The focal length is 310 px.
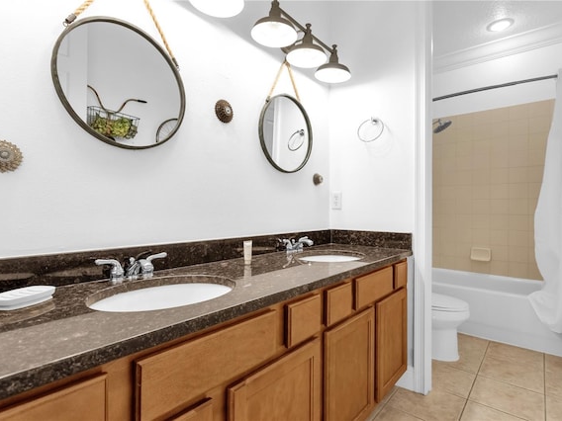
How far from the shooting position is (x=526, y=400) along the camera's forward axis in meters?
1.76

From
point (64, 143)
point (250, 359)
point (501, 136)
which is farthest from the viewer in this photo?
point (501, 136)

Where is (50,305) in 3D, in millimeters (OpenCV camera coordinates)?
(-582, 241, 791)

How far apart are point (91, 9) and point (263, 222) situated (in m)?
1.17

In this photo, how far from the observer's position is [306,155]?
2.06 metres

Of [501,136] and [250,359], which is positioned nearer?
[250,359]

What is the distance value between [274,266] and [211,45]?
1.08 metres

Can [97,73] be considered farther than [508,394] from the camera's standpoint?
No

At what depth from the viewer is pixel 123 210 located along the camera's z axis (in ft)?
3.86

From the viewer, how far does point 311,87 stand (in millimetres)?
2139

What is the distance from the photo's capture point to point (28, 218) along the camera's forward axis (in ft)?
3.13

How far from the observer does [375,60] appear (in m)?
2.08

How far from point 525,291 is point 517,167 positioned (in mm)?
1111

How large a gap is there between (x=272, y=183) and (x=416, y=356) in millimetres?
1341

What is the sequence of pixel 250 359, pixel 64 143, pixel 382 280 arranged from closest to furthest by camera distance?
pixel 250 359, pixel 64 143, pixel 382 280

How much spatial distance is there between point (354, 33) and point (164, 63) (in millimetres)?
1470

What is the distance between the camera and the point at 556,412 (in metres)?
1.66

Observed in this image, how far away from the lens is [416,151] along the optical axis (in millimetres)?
1903

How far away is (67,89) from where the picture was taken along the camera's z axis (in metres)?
1.03

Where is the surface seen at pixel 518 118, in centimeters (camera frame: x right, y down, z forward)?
(217, -84, 286)

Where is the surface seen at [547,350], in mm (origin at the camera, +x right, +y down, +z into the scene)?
(1978, 1038, 2328)

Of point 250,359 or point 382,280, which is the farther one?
point 382,280

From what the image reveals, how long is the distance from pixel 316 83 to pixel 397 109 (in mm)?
581
